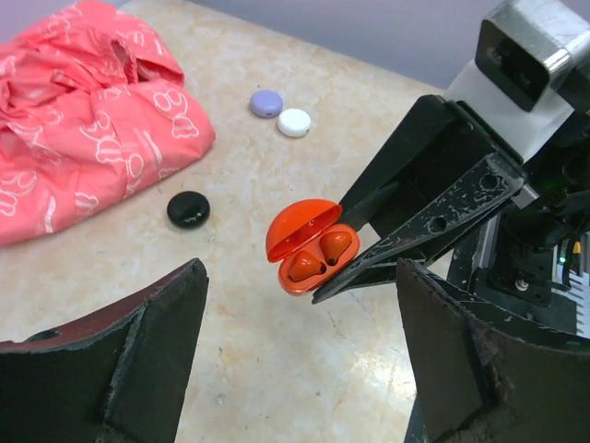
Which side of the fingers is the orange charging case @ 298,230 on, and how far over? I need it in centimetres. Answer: 0.2 cm left
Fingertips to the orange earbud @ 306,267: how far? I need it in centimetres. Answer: Approximately 3.2 cm
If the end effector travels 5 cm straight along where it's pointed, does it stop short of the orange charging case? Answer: Nope
